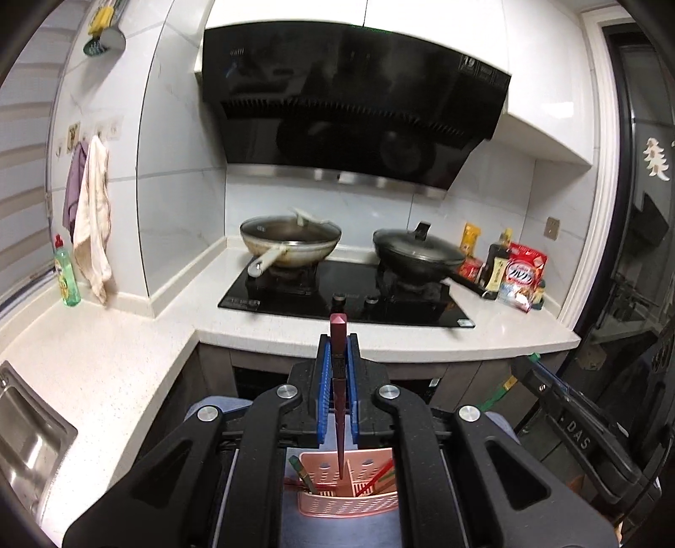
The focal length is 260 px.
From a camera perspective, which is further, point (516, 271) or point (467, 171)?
point (467, 171)

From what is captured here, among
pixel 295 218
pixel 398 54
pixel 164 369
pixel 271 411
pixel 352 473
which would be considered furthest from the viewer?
pixel 295 218

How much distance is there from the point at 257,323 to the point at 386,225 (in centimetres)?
69.8

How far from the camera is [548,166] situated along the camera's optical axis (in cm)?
86.7

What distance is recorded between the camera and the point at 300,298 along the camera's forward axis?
75.5 centimetres

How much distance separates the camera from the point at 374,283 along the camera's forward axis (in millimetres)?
917

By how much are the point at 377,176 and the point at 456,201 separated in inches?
15.79

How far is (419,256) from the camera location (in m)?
0.713

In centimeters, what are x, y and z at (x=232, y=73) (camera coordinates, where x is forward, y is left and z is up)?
(51.7, 29.4, 55.9)

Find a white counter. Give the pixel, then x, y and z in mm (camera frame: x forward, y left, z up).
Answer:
(380, 333), at (651, -108, -155)

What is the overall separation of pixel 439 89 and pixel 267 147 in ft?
1.989

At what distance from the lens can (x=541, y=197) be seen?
0.939 metres

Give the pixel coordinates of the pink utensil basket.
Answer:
[348, 502]

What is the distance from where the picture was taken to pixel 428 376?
0.660m

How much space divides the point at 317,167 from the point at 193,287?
60.4 cm

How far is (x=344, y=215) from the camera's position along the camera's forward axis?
1.059m

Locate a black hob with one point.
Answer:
(346, 295)

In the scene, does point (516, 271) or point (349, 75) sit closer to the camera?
point (349, 75)

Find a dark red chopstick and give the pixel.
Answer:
[339,405]

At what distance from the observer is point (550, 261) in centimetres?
88.5

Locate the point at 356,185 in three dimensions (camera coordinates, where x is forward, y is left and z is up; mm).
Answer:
(1008, -72, 358)
